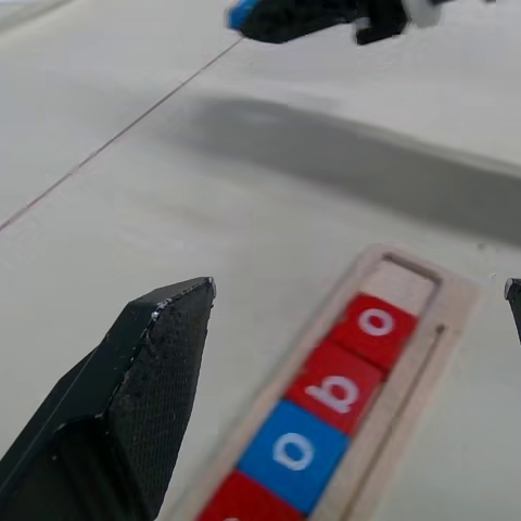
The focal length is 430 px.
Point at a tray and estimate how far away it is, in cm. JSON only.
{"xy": [453, 327], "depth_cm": 20.1}
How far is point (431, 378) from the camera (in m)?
0.185
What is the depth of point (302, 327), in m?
0.199
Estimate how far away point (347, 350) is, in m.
0.187
